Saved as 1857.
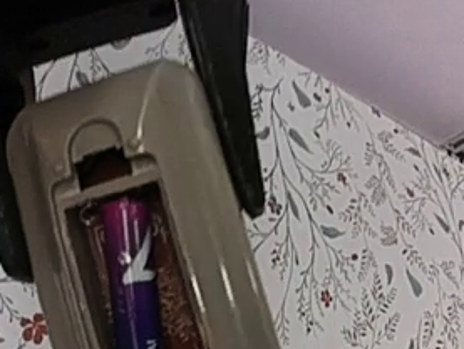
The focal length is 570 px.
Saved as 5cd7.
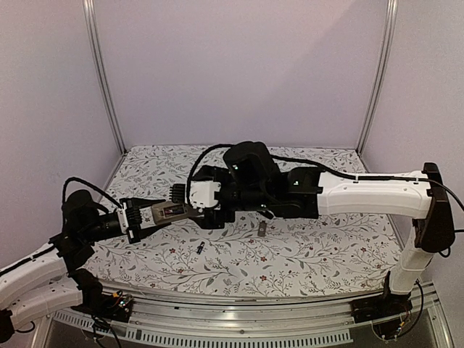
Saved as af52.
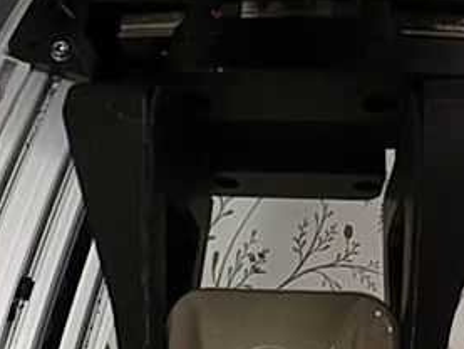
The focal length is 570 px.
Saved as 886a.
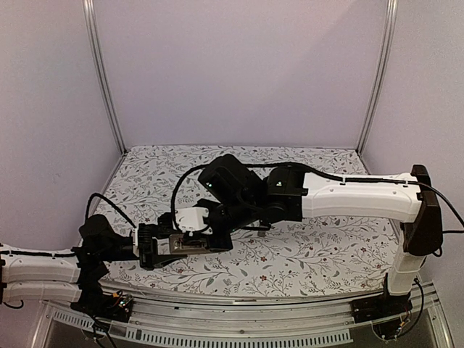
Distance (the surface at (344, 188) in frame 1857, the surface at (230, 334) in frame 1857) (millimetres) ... 462
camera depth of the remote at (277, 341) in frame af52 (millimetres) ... 104
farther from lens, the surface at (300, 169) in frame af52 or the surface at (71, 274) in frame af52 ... surface at (71, 274) in frame af52
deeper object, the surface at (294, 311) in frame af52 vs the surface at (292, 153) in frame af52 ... surface at (292, 153) in frame af52
